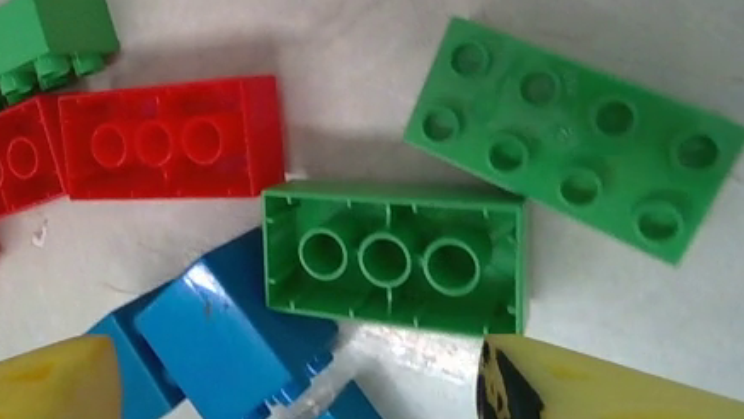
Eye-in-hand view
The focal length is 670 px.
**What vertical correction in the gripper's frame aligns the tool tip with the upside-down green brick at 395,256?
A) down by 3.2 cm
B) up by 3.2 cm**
A) down by 3.2 cm

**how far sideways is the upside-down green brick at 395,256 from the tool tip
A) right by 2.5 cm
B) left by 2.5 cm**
A) right by 2.5 cm

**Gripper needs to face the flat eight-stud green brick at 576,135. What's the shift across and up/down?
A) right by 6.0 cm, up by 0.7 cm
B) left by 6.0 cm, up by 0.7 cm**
A) right by 6.0 cm, up by 0.7 cm

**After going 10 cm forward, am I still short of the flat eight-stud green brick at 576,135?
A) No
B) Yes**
A) No

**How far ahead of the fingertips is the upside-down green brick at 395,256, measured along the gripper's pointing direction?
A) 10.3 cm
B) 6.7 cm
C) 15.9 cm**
B) 6.7 cm

